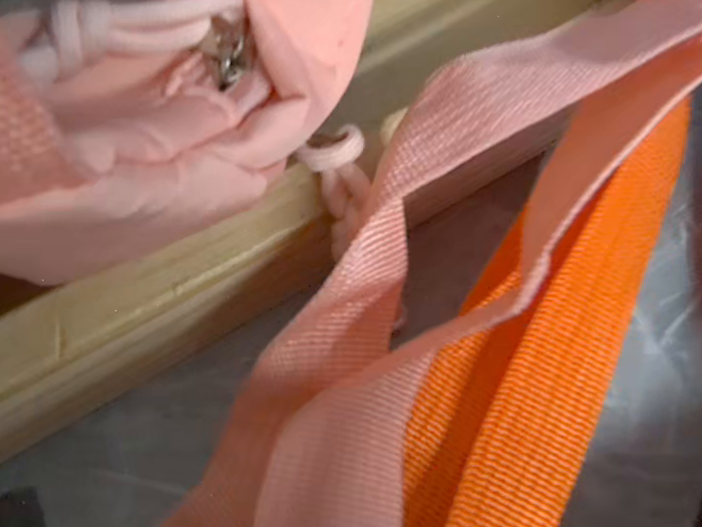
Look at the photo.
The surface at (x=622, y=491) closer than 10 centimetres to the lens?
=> No.
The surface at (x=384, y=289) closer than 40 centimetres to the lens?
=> Yes.
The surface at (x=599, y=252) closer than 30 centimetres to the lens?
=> Yes.
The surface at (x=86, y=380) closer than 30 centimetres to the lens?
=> Yes.
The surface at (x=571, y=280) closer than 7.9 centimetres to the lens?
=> No.
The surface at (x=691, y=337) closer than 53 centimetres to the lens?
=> Yes.
